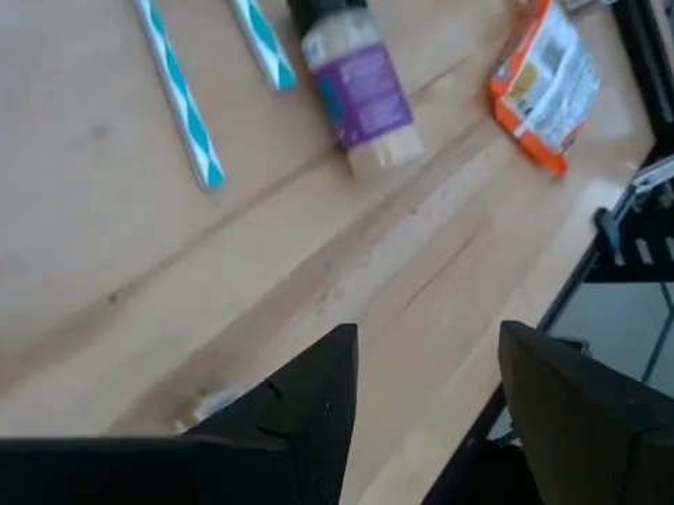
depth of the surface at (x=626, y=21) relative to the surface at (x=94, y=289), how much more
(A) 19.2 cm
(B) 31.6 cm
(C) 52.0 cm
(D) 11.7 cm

B

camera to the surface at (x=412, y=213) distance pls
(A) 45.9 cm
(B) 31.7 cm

B

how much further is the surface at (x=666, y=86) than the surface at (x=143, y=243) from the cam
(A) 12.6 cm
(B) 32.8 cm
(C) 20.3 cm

B

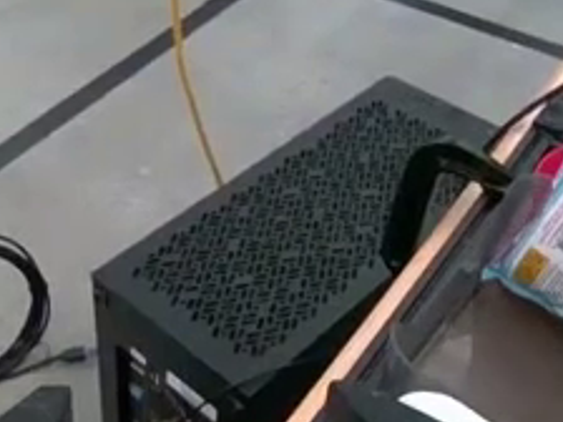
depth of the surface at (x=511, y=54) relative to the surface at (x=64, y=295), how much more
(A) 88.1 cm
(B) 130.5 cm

A

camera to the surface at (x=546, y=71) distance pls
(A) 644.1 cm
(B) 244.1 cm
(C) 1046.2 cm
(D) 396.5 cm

B

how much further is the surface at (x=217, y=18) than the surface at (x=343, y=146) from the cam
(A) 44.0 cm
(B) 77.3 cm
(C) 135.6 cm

C

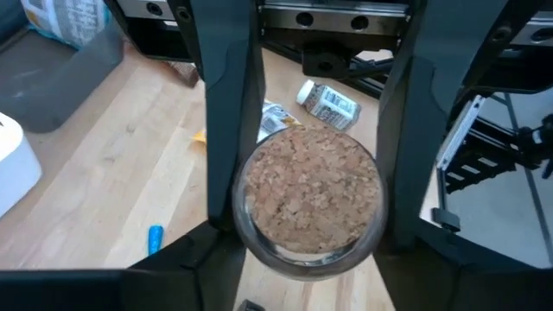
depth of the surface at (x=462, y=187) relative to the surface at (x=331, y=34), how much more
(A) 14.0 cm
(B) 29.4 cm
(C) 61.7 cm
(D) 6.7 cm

C

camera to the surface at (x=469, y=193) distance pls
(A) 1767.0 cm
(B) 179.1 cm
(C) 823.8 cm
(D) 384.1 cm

B

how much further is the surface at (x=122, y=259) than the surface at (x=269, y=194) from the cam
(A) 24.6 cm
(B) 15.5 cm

A

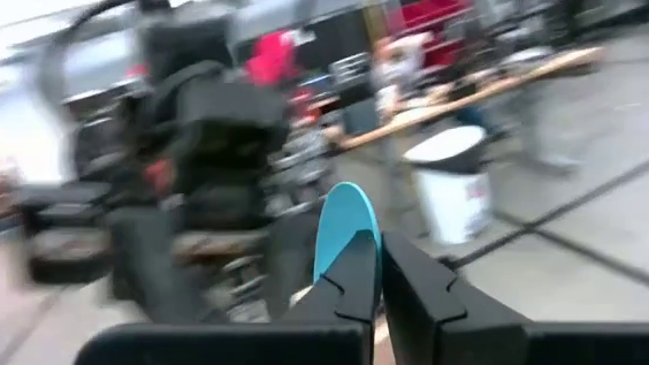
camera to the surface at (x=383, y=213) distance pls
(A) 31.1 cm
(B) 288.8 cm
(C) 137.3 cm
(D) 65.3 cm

B

